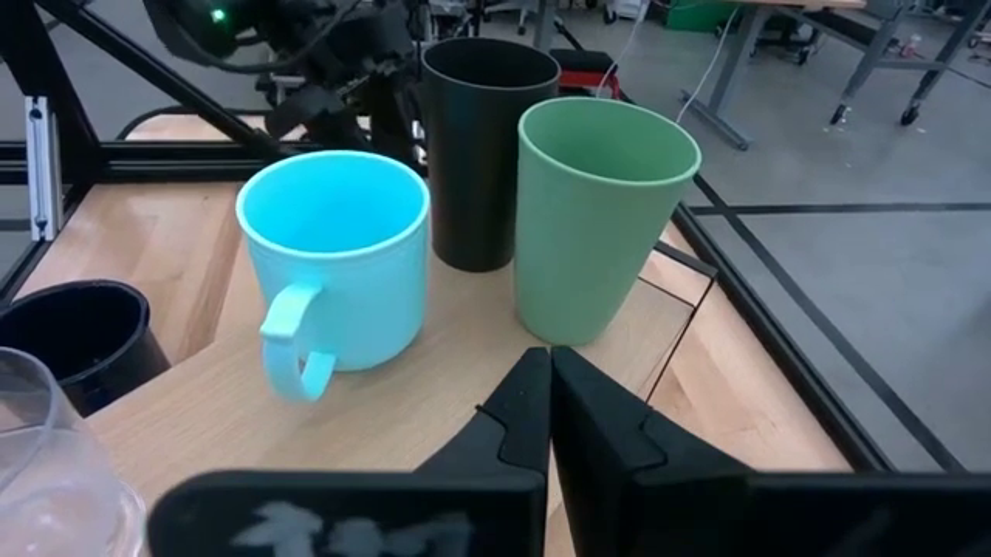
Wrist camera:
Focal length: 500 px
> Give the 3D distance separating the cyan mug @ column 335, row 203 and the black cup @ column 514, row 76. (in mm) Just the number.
131
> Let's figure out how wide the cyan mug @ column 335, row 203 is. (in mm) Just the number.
73
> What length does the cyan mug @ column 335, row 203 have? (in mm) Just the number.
112
